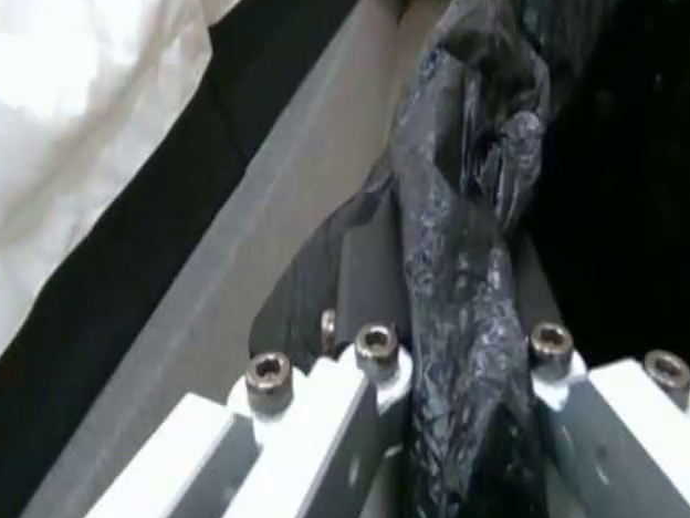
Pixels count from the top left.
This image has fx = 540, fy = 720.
- point <447, 232> or point <20, 484> in front: point <447, 232>
- depth at point <103, 207> (cm): 40
- closer: point <51, 310> or point <519, 24>: point <519, 24>
- point <269, 511> / point <519, 24> distance (cm): 11
